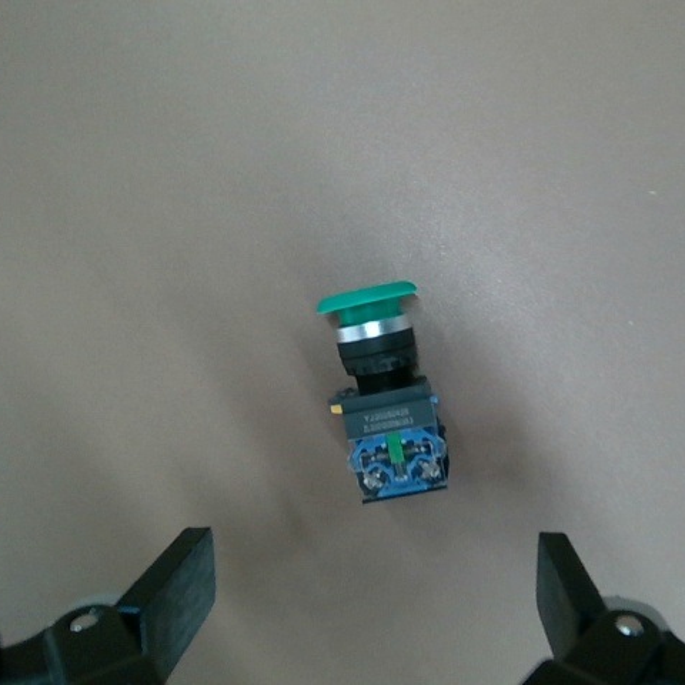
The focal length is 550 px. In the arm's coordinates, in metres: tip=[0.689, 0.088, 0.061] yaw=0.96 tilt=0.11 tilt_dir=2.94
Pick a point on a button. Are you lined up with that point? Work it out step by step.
Button: at (383, 408)
Spot straight below the gripper: (391, 507)
Gap right in the image ≈ -0.001 m
Gap up in the image ≈ 0.037 m
Image right, in the arm's axes = (cos(yaw), sin(yaw)) = (cos(0.96), sin(0.96)) = (0.574, 0.819)
Image up, in the arm's axes = (-sin(yaw), cos(yaw)) = (-0.819, 0.574)
Move = gap right × image right + gap up × image up = -0.001 × (0.574, 0.819) + 0.037 × (-0.819, 0.574) = (-0.031, 0.020) m
Goal = tip + move = (0.689, 0.088) + (-0.031, 0.020) = (0.658, 0.108) m
Length of the move = √((-0.031)² + 0.020²) = 0.037 m
Lined up (within 0.02 m)? 0.037 ≥ 0.02, so no
